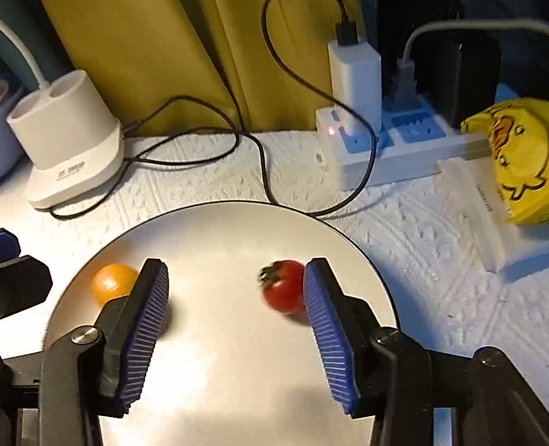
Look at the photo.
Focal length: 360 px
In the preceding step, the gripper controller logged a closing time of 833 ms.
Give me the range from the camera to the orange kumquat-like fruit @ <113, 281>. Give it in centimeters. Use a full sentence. The camera is separated from the orange kumquat-like fruit @ <113, 281> by 17.6 cm.
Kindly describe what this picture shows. A black two-fingered gripper is positioned over a white plate holding a small red tomato and a round orange fruit, with electrical sockets, a black cable and a yellow curtain behind it.
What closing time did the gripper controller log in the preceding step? The gripper controller logged a closing time of 833 ms.
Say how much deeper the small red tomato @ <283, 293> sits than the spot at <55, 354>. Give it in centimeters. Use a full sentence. Along the optical axis, the small red tomato @ <283, 293> is offset behind the spot at <55, 354> by 10.1 cm.
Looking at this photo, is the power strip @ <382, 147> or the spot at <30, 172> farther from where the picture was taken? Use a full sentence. Measured from the camera, the farther of the power strip @ <382, 147> and the spot at <30, 172> is the spot at <30, 172>.
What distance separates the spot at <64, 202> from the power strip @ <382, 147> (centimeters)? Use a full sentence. The 3D distance between the spot at <64, 202> and the power strip @ <382, 147> comes to 25.0 cm.
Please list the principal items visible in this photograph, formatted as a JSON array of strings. ["white plate", "small red tomato", "round orange fruit", "black gripper fingers", "white power strip", "white socket adapter", "black cable", "yellow patterned packet", "yellow curtain", "white textured tablecloth"]
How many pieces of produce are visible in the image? Two pieces.
